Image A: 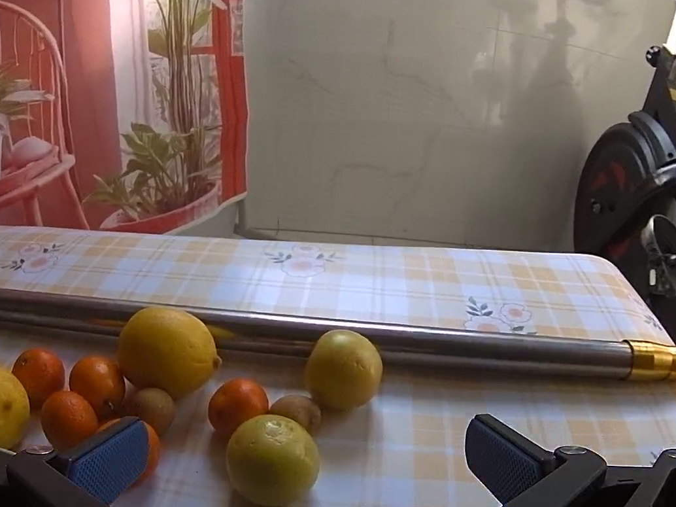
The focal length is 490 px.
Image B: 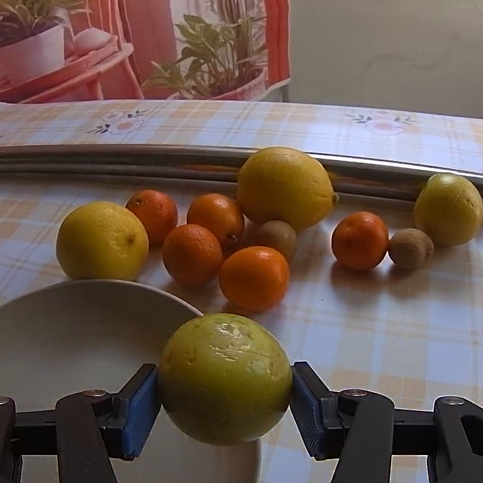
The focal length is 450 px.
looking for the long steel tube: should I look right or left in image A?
left

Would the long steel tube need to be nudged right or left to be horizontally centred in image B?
left

